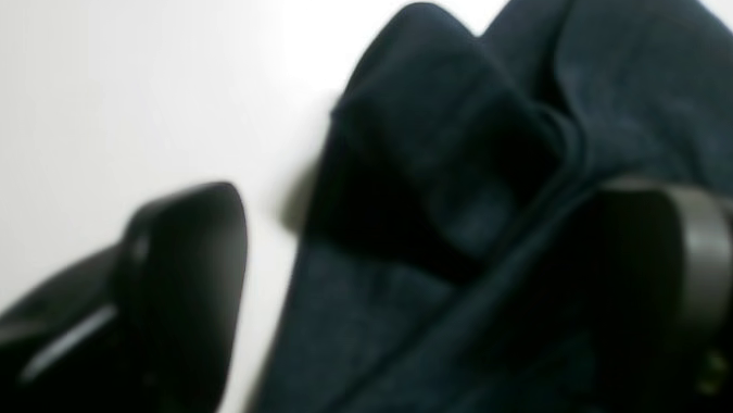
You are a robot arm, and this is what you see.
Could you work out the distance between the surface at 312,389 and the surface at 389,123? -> 1.9 in
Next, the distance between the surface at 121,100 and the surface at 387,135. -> 2.1 in
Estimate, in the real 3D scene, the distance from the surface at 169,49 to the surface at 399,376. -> 3.0 in
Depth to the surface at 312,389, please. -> 4.0 in
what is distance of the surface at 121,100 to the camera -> 4.6 in
